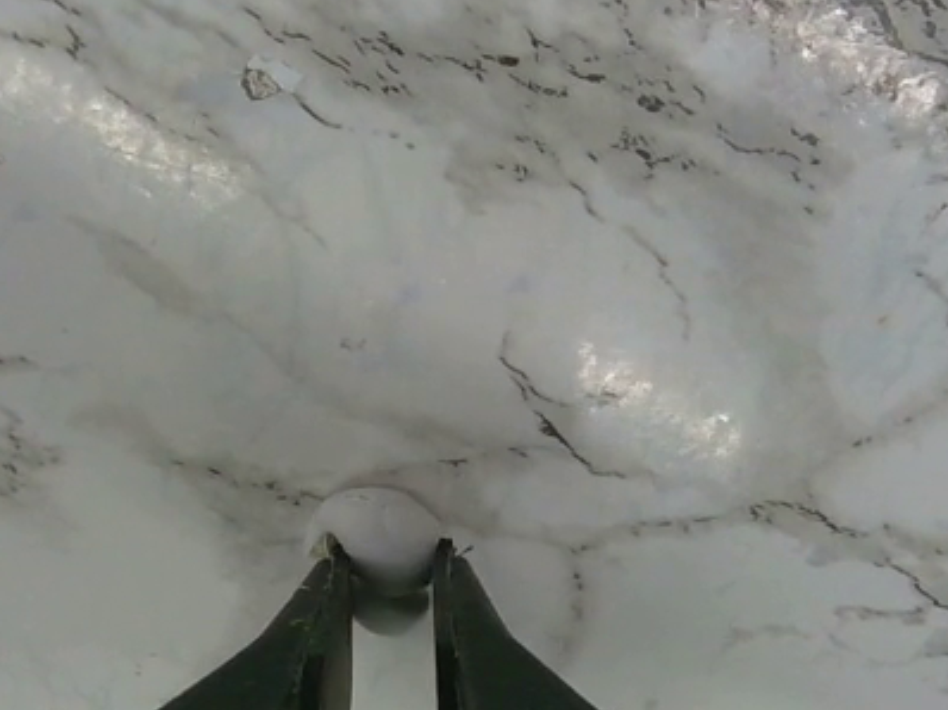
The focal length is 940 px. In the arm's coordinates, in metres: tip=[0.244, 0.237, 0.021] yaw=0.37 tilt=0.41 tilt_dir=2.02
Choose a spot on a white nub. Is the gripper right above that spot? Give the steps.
White nub: pixel (382, 525)
Where the gripper would land: (397, 556)
Error right in the picture ≈ -0.002 m
Error up in the picture ≈ 0.005 m
Picture right, in the arm's axes = (cos(yaw), sin(yaw)) = (cos(0.37), sin(0.37)) = (0.932, 0.362)
Picture up, in the arm's axes = (-sin(yaw), cos(yaw)) = (-0.362, 0.932)
Move = error right · picture right + error up · picture up = -0.002 · (0.932, 0.362) + 0.005 · (-0.362, 0.932) = (-0.004, 0.004) m
Goal = tip + move = (0.244, 0.237) + (-0.004, 0.004) = (0.240, 0.241) m
Distance to move = √((-0.004)² + 0.004²) = 0.006 m
Lined up (within 0.02 m)? 0.006 < 0.02, so yes
